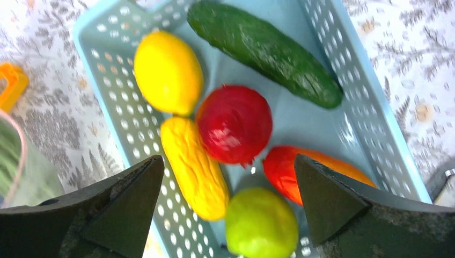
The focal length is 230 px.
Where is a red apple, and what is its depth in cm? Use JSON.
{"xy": [234, 125], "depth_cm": 19.7}
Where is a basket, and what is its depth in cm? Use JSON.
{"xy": [371, 102], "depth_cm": 16.4}
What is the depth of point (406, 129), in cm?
22.2
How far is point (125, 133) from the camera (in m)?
0.217
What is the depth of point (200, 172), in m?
0.235
